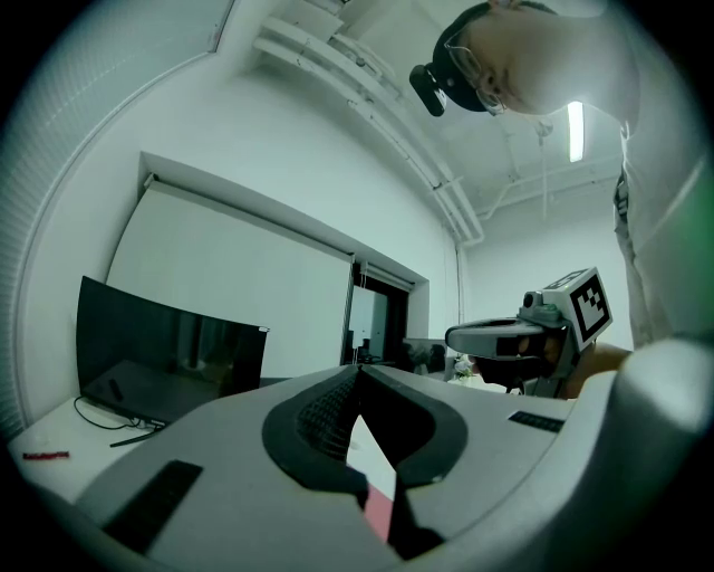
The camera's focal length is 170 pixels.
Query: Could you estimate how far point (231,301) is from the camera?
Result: approx. 70.9 cm
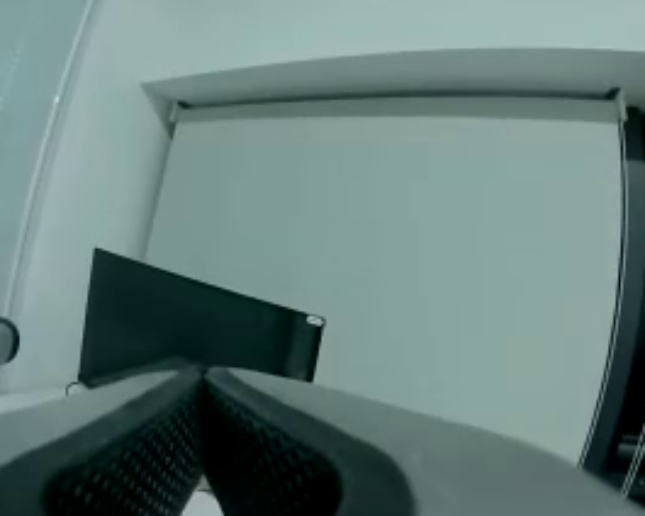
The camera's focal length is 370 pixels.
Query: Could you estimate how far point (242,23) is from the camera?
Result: approx. 96.1 cm
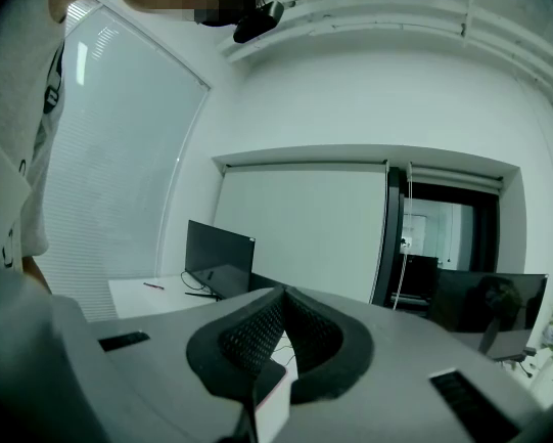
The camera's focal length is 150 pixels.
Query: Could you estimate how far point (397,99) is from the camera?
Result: approx. 63.6 cm
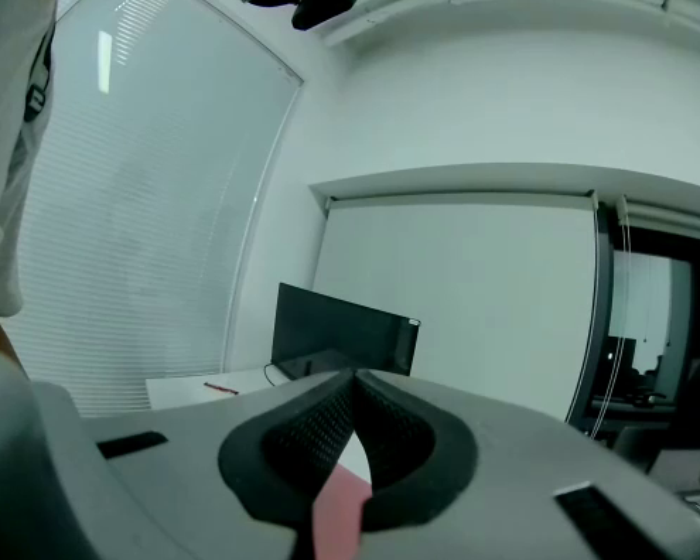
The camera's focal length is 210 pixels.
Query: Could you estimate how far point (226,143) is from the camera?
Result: approx. 80.2 cm
